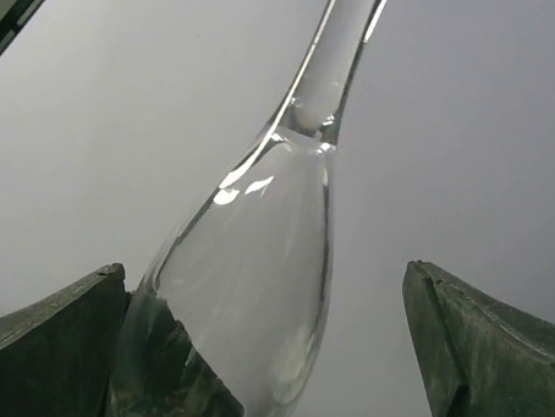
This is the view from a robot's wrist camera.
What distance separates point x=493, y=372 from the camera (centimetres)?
9.3 cm.
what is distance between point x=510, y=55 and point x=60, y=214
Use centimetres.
About 62.7 cm, straight-line.
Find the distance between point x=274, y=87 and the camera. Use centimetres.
Approximately 59.7 cm.
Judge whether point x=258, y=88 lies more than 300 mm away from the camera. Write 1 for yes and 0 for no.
1
